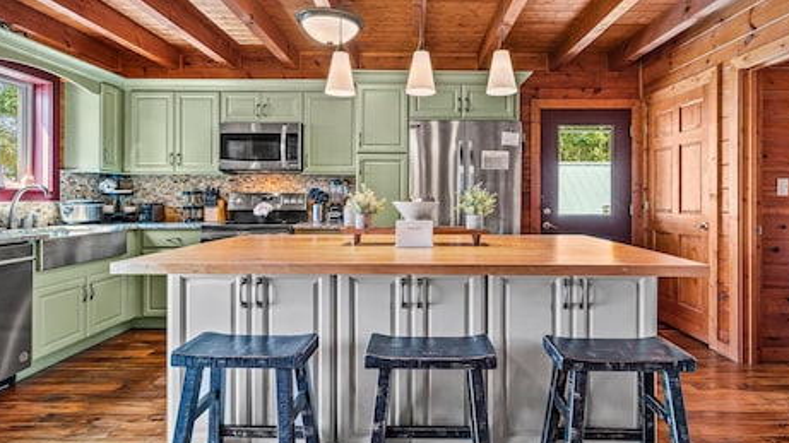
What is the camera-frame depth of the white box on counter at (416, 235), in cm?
264.1
